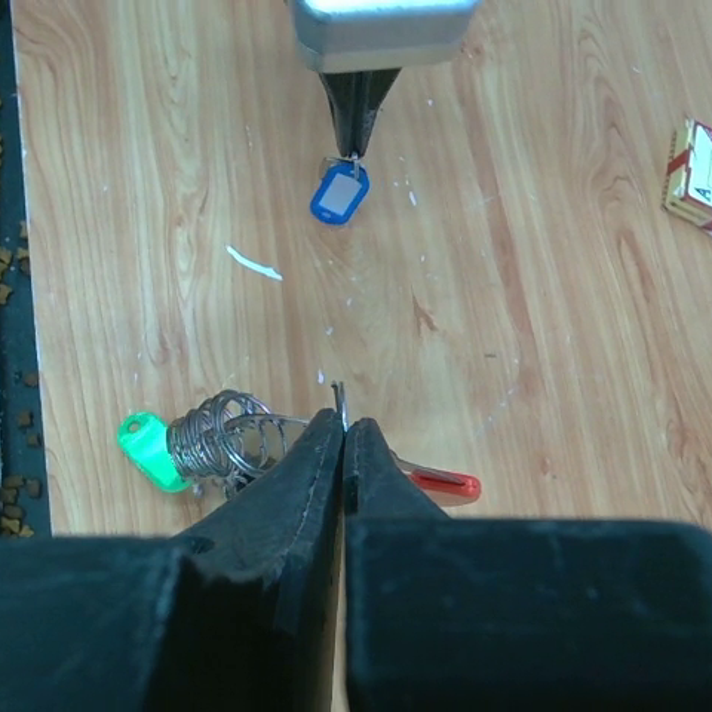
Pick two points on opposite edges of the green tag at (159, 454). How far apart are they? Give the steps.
Real span ≈ 4.5 cm
Endpoints: (126, 419), (190, 487)
Apparent span = sqrt((190 - 126)^2 + (487 - 419)^2) = 93 px
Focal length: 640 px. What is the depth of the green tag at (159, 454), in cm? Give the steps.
Distance = focal length * real span / apparent span = 640 * 4.5 / 93 = 31.0 cm
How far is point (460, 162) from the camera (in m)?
0.402
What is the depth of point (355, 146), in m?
0.290
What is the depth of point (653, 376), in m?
0.408
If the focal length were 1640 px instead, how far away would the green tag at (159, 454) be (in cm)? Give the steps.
Distance = focal length * real span / apparent span = 1640 * 4.5 / 93 = 79.4 cm
